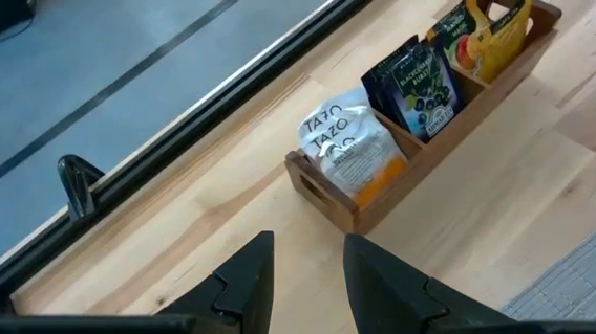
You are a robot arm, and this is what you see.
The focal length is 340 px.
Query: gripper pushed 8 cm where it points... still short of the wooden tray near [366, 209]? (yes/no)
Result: yes
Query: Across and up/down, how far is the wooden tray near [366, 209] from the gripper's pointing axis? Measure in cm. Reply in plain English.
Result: Move 5.1 cm to the right and 4.5 cm down.
